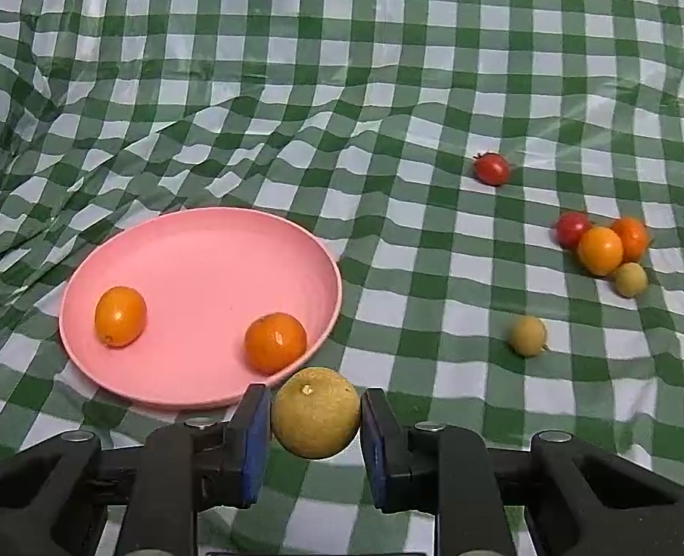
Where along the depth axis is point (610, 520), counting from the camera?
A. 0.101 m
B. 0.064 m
B.
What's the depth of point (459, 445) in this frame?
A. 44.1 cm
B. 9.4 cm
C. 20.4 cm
B.
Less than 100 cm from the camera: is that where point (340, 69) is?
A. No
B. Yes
B.
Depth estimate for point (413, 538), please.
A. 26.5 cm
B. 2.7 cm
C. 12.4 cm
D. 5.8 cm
A.
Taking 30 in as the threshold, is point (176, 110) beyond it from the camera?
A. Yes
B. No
B.
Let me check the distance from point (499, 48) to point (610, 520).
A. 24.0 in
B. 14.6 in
A.
